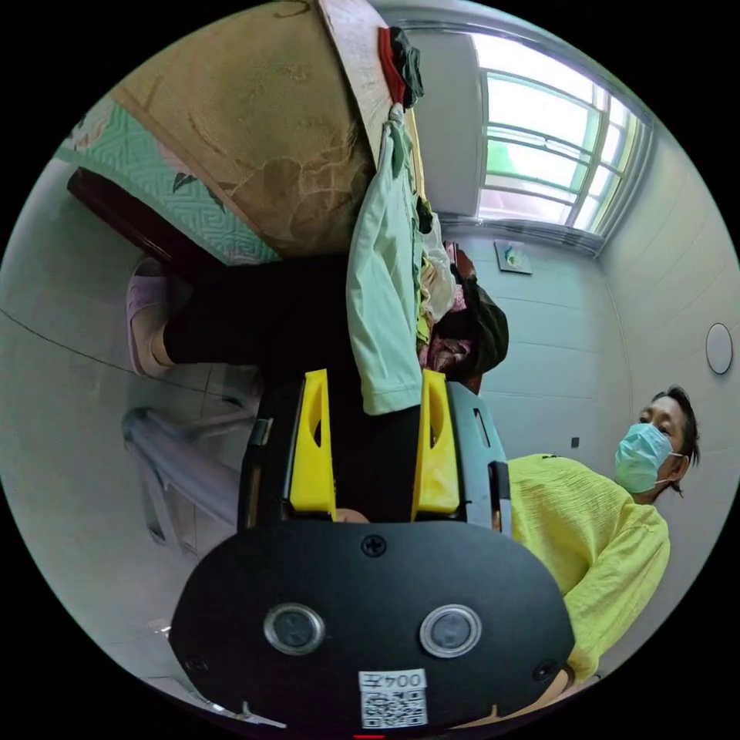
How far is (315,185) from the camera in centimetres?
15.2

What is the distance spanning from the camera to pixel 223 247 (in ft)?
0.69

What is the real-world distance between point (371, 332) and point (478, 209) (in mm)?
2800

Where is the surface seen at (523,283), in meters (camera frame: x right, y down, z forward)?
(1.686, -1.049, 1.944)

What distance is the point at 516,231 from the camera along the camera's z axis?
6.296 feet

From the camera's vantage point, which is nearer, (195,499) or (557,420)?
(195,499)

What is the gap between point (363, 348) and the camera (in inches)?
7.19

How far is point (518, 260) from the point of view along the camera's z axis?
1991 mm

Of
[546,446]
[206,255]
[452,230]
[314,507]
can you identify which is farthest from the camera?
[452,230]

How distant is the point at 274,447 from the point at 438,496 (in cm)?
6.2

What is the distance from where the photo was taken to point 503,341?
1.06 metres

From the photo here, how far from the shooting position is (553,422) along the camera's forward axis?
1.63m

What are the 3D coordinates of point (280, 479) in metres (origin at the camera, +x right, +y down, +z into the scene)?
(-0.031, 0.035, 0.066)

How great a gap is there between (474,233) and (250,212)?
292.6 centimetres

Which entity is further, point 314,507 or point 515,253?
point 515,253

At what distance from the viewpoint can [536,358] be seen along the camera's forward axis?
1.79 meters

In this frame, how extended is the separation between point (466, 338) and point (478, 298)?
21.1 centimetres

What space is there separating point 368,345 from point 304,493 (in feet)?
0.45

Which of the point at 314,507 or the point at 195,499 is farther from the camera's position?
the point at 195,499

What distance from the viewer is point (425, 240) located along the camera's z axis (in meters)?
0.81

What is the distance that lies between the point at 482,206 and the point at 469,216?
0.22m

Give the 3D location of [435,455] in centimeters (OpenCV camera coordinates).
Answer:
(2.3, 2.8, 7.5)

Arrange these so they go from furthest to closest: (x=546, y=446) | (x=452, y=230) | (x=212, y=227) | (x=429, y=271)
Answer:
(x=452, y=230)
(x=546, y=446)
(x=429, y=271)
(x=212, y=227)
